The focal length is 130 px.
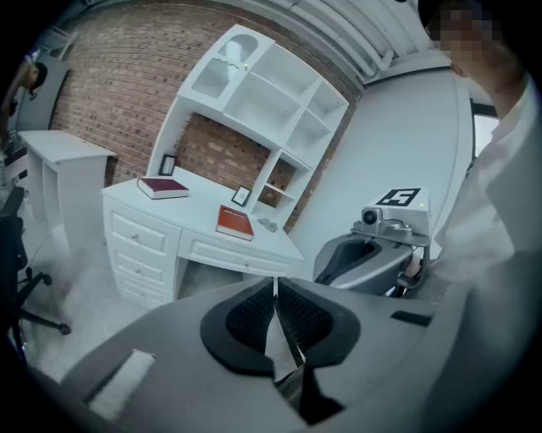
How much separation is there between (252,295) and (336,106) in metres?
1.31

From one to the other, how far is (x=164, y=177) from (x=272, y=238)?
862 millimetres

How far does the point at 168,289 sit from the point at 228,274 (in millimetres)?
786

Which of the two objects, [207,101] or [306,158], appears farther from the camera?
[306,158]

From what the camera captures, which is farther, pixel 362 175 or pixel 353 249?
pixel 362 175

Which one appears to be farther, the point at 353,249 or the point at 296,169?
the point at 296,169

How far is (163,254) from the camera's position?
443mm

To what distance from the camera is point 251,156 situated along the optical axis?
1014 mm

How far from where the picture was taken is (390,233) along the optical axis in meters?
0.12

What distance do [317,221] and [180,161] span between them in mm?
1294

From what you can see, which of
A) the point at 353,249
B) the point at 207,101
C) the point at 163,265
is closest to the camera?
the point at 353,249

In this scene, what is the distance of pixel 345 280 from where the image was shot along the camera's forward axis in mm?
83

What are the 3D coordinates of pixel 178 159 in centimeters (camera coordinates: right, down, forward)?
(-75.6, -43.7, 84.7)

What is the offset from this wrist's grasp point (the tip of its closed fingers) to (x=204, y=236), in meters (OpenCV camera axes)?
(-0.277, 0.037, 0.359)

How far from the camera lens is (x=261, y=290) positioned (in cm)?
8.5

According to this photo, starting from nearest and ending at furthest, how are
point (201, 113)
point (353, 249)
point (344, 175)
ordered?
point (353, 249)
point (201, 113)
point (344, 175)

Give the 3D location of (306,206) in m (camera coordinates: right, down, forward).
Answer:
(0.368, -0.074, 1.331)

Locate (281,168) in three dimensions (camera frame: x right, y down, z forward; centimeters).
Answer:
(8.1, -39.9, 109.4)

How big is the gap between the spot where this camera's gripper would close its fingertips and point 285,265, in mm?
605

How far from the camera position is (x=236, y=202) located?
99.7 cm

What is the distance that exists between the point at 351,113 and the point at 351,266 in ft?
5.57

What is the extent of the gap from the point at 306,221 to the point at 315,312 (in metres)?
1.25

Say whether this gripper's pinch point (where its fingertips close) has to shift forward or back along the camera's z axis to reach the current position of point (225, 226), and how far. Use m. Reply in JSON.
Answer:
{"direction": "forward", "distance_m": 0.412}

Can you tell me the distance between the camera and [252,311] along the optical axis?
72 mm

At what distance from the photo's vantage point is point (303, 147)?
101.9 cm

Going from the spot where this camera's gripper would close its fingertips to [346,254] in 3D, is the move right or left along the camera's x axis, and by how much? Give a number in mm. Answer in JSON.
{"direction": "right", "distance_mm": 74}

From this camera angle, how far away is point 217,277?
1.15 meters
